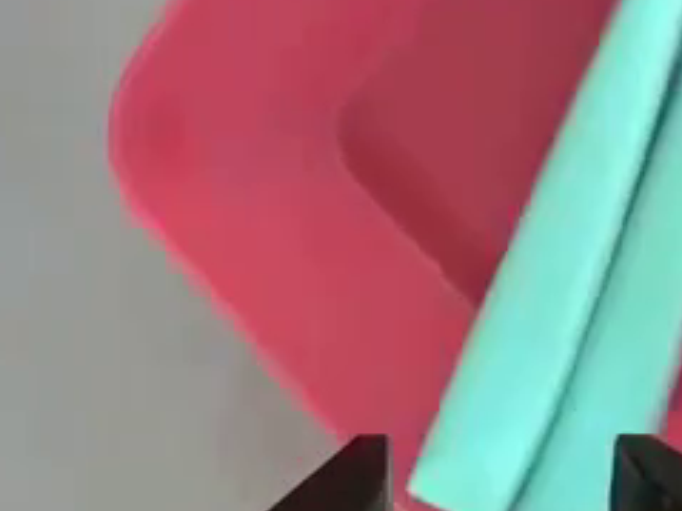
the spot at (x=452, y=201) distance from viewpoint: 22.2 cm.
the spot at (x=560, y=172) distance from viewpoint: 16.2 cm.
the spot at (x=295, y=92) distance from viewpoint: 21.0 cm.
